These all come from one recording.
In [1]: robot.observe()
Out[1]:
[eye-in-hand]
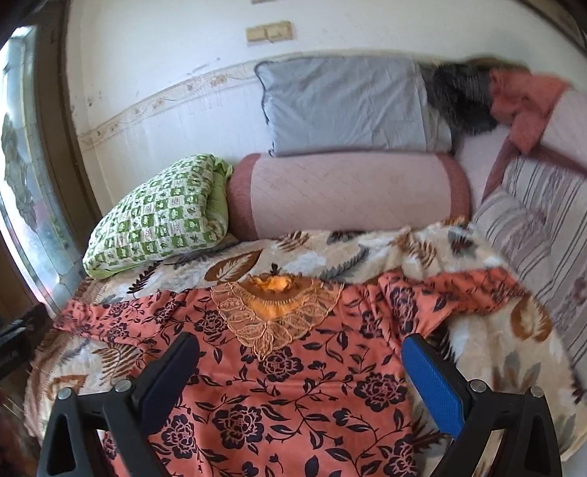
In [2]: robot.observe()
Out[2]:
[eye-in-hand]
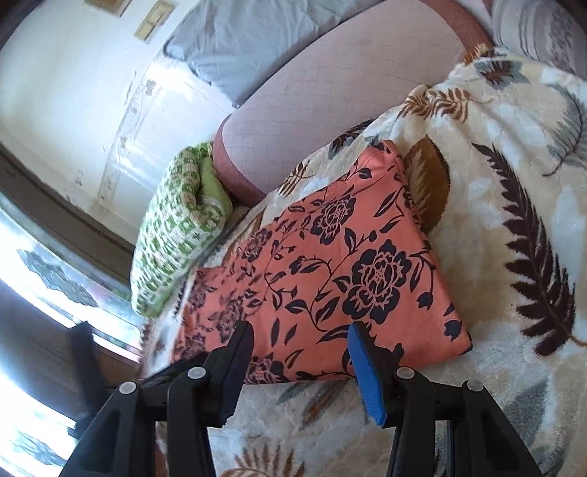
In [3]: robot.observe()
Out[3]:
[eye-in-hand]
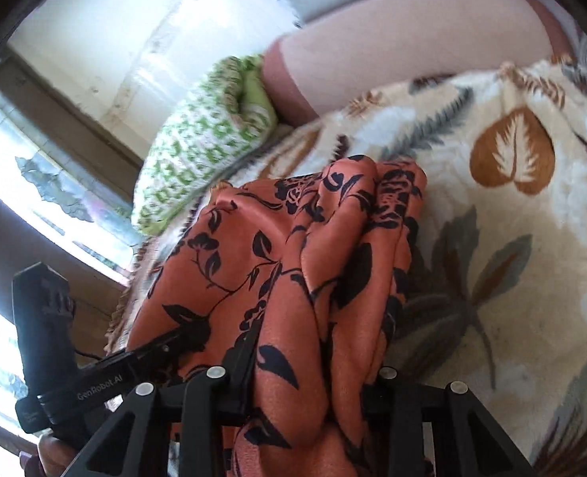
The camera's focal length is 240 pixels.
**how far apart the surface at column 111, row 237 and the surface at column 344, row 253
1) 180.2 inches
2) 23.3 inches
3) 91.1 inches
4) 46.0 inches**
4

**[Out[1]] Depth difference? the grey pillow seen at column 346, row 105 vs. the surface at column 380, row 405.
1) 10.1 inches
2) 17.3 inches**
2

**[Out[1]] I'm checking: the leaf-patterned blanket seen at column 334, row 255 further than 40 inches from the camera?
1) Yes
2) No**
2

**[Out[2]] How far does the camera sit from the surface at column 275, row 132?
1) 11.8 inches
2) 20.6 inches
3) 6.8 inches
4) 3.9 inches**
2

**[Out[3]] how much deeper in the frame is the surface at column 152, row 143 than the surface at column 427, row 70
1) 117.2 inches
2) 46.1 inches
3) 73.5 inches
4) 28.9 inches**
4

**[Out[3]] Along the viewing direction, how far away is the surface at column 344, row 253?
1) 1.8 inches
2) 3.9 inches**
2

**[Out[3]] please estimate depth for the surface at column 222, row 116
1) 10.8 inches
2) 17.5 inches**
2

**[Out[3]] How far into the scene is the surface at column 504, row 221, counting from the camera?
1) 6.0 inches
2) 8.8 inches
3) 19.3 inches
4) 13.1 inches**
1

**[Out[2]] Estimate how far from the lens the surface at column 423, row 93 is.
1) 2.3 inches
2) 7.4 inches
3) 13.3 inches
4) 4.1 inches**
3

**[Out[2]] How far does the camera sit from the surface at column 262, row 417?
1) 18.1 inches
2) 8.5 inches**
2

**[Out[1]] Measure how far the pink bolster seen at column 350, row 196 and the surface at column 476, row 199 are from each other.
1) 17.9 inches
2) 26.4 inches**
1

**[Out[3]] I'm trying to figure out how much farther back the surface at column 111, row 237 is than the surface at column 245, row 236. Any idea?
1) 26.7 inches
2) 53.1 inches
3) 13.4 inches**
1

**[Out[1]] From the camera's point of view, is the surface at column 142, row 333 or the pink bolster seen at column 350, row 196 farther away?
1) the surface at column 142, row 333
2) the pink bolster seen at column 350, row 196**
2

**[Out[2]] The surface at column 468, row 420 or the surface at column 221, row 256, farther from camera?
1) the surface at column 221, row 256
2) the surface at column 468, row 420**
1

